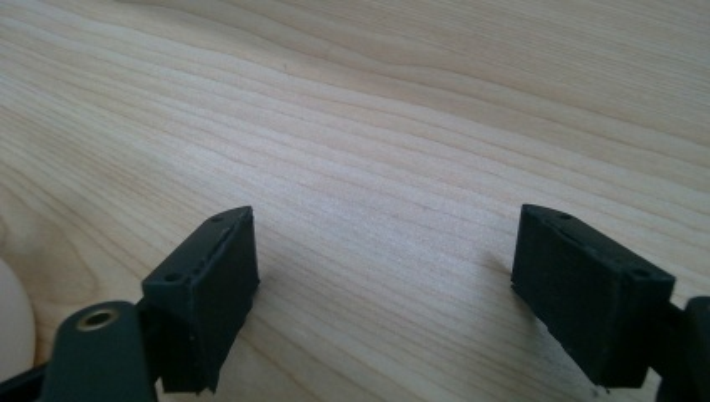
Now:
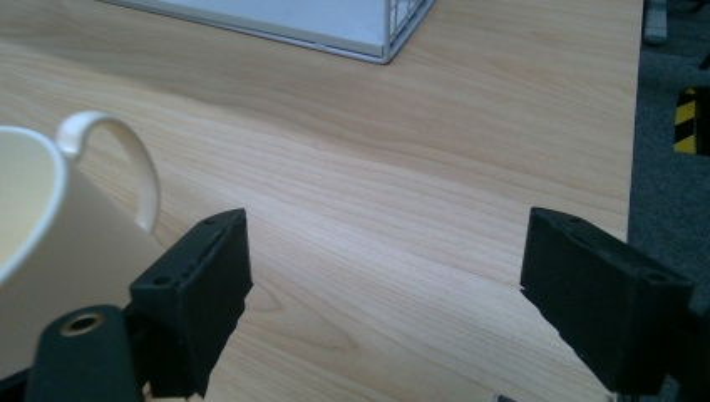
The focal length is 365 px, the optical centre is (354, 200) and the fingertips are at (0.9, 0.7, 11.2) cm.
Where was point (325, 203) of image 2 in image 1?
[301, 163]
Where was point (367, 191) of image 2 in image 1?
[371, 145]
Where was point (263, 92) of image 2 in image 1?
out of view
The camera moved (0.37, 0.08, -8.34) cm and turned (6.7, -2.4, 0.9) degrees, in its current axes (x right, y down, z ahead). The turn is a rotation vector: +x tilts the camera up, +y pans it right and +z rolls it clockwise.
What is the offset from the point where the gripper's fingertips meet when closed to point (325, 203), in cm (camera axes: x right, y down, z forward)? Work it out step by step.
Same point in image 1: (301, 163)
Lens distortion: small
Without the rotation = (301, 163) rotated by (-6.7, 2.4, -0.9) degrees = (317, 207)
Parallax in x = 317 - 325 = -8 px, too small to triangulate
Depth ~ 21.0 cm
Right of the camera = (x - centre x) * depth / focal length = (325 - 354) * 21.0 / 365 = -1.7 cm
Down from the camera = (y - centre y) * depth / focal length = (203 - 200) * 21.0 / 365 = 0.2 cm
Offset = (right, down, depth) - fingertips = (-1.7, 0.2, 21.0) - (0.9, 0.7, 11.2) = (-2.6, -0.5, 9.8) cm
Between the fingers? no
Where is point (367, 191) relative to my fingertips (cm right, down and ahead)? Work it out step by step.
Same point in image 1: (371, 145)
Lens distortion: small
Without the rotation = (371, 145) rotated by (-6.7, 2.4, -0.9) degrees = (386, 188)
Parallax in x = 386 - 367 = 19 px
Pixels from centre = 386 - 354 = 32 px
Depth = (focal length * move right - pixels from centre * move ahead) / parallax = (365 * 0.37 - 32 * (-8.34)) / 19 = (135.05 - (-266.88)) / 19 = 401.93 / 19 = 21.2 cm
Right of the camera = (x - centre x) * depth / focal length = (367 - 354) * 21.2 / 365 = 0.8 cm
Down from the camera = (y - centre y) * depth / focal length = (191 - 200) * 21.2 / 365 = -0.5 cm
Offset = (right, down, depth) - fingertips = (0.8, -0.5, 21.2) - (0.9, 0.7, 11.2) = (-0.1, -1.2, 10.0) cm
Between the fingers? no
